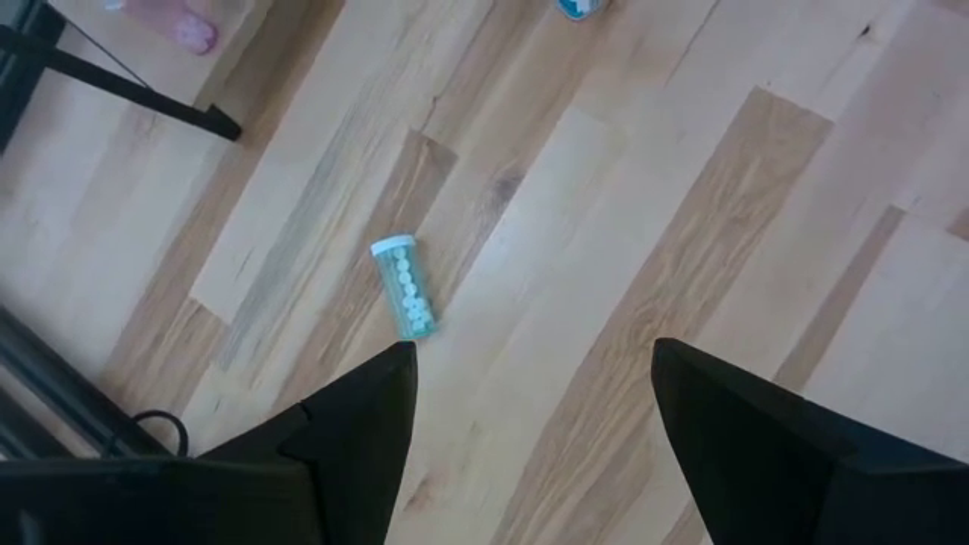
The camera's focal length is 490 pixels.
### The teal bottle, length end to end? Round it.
6 cm

